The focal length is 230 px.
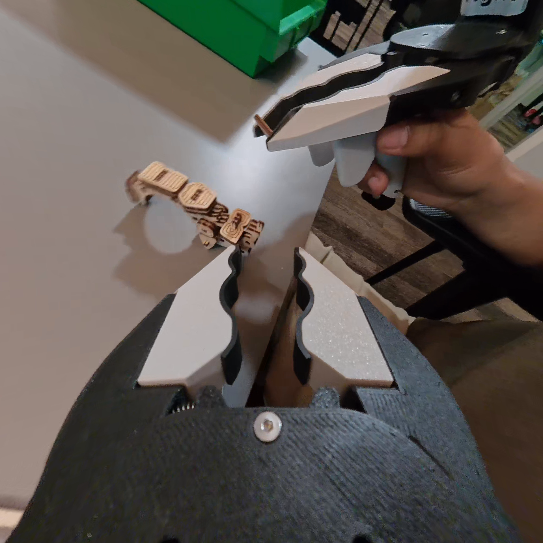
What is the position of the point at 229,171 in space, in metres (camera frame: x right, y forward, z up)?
(-0.037, 0.200, 0.088)

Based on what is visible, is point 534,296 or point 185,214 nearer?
point 185,214

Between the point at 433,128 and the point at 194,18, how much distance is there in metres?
0.286

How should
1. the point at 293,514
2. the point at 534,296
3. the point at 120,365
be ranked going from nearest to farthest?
the point at 293,514 < the point at 120,365 < the point at 534,296

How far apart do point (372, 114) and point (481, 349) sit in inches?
7.46

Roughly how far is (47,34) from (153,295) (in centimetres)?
24.8

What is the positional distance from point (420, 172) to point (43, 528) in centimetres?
26.3

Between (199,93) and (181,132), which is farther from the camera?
(199,93)

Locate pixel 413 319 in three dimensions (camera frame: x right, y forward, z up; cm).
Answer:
(17.5, 28.0, -5.9)

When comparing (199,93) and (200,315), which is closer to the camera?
(200,315)

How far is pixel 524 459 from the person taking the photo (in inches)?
4.69

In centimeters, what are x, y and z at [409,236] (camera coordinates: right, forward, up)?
(93.6, 154.0, 24.0)

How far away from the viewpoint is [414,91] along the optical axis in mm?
113

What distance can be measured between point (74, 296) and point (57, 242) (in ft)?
0.114

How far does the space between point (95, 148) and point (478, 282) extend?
379mm

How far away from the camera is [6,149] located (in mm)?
140

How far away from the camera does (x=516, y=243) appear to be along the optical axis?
0.206 meters

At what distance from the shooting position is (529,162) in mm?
1957

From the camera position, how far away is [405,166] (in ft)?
0.640

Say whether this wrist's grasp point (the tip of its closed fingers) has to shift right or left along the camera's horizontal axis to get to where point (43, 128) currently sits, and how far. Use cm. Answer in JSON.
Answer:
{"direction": "left", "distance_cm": 15.5}

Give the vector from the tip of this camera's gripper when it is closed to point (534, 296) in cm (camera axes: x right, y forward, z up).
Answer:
(25.2, 6.5, -3.8)

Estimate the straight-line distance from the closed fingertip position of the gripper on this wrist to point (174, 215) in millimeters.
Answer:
75

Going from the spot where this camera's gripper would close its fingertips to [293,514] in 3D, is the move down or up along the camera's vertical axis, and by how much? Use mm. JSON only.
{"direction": "down", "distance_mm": 56}

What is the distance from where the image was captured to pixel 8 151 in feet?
0.460

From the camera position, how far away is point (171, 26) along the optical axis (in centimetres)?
26.1

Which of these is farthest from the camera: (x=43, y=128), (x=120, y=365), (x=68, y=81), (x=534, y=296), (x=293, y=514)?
(x=534, y=296)

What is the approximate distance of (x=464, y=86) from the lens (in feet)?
0.378
